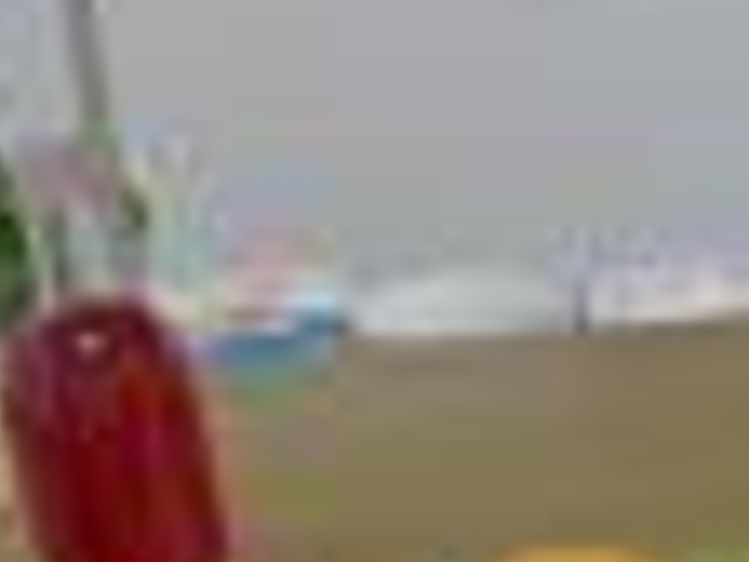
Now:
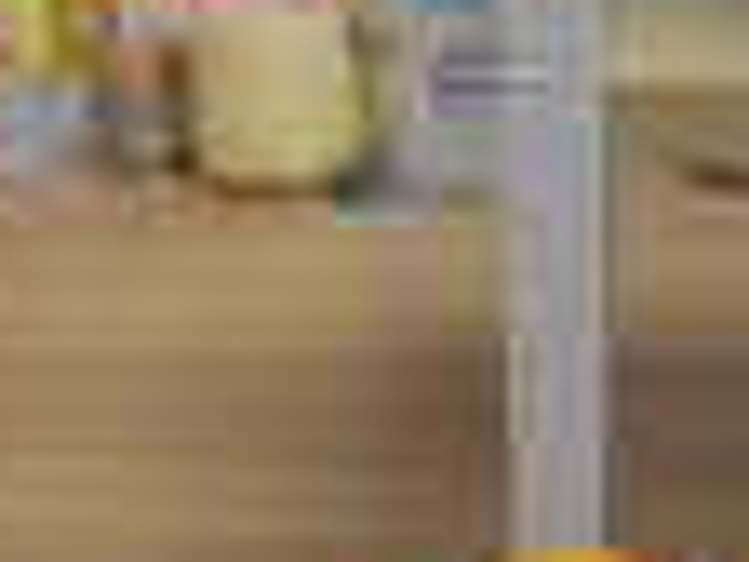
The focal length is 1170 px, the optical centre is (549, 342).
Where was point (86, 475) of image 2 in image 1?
out of view
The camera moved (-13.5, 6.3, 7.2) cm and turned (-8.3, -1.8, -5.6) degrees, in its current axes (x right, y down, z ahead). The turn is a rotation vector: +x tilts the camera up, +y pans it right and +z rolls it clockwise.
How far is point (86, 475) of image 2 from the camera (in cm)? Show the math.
Same point in image 1: out of view, so can't triangulate
Estimated depth ≈ 34.6 cm
